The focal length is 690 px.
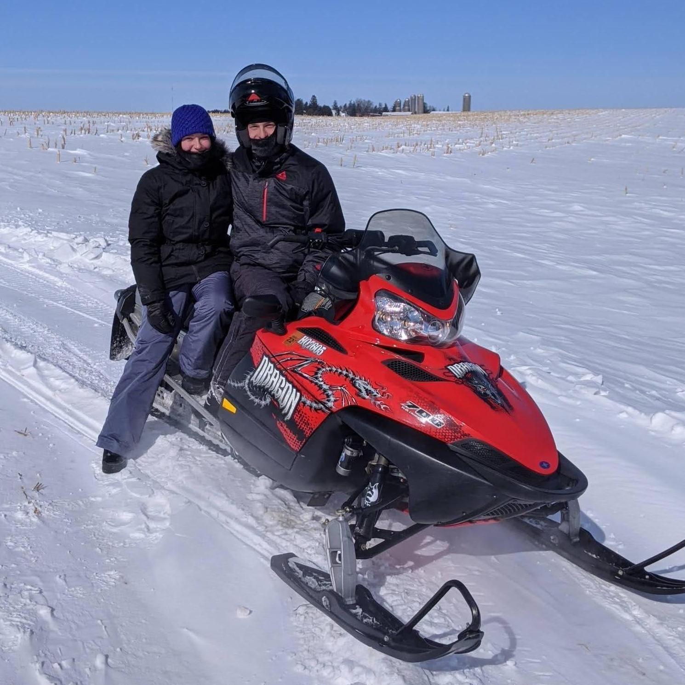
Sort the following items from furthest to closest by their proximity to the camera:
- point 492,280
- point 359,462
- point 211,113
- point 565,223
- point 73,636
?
point 211,113 > point 565,223 > point 492,280 > point 359,462 > point 73,636

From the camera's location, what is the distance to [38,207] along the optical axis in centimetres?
900

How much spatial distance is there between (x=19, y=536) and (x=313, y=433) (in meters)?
1.30

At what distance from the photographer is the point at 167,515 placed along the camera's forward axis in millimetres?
3102

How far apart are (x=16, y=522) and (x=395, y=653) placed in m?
1.75

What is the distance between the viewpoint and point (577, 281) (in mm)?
7531

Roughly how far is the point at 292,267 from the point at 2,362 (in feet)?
7.54

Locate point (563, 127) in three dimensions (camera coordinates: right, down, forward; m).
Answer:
(9.78, -9.51, 30.56)

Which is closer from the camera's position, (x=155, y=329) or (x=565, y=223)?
(x=155, y=329)

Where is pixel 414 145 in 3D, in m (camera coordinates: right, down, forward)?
(2.03, -5.56, 19.50)

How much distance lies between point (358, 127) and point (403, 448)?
27.4 meters

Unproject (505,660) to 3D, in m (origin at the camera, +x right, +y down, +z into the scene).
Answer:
(0.57, 1.12, 2.43)

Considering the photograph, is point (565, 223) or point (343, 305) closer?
point (343, 305)

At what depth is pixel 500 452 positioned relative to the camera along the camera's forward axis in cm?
241

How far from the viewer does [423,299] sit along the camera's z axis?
270 cm

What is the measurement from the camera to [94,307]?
5.67 metres

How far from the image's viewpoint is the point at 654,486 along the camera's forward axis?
3539 mm

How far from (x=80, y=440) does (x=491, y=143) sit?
20.1 meters

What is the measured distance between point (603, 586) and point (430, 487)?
1.05m

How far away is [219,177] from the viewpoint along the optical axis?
3.63 m

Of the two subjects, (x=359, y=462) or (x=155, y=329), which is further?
(x=155, y=329)

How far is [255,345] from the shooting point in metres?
3.22

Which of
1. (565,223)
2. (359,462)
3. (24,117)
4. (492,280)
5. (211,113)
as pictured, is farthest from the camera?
(211,113)
